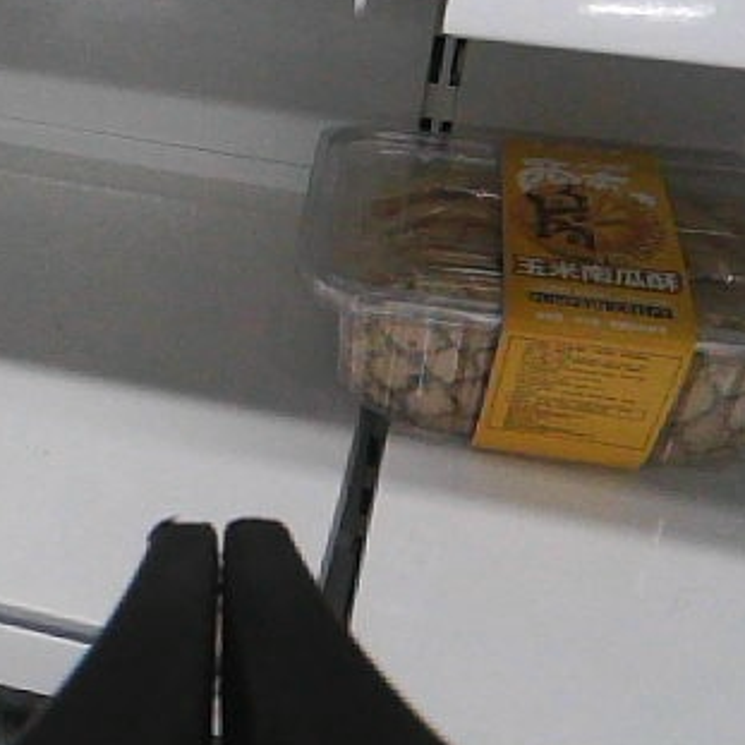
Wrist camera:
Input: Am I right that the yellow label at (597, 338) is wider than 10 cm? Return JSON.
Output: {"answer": false}
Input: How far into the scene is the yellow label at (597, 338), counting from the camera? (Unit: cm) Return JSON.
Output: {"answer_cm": 46.2}
